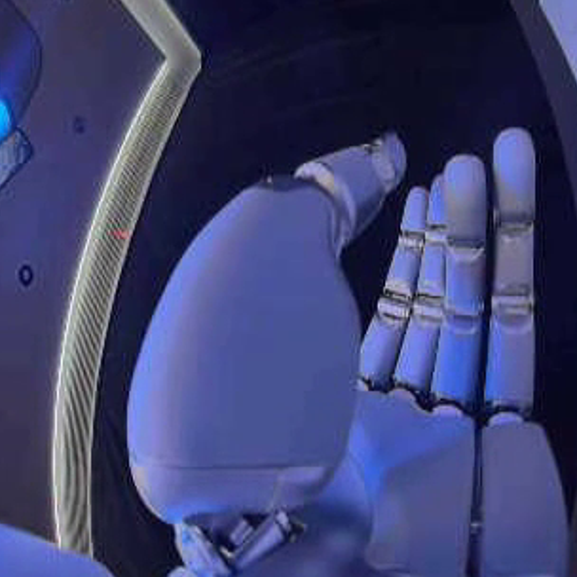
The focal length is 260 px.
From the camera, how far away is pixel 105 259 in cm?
131.2

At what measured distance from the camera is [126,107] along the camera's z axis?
50.96 inches

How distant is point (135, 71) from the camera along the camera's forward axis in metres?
1.279

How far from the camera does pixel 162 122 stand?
142.2cm

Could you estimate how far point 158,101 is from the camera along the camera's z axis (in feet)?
4.562

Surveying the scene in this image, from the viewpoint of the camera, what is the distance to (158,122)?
1.408m
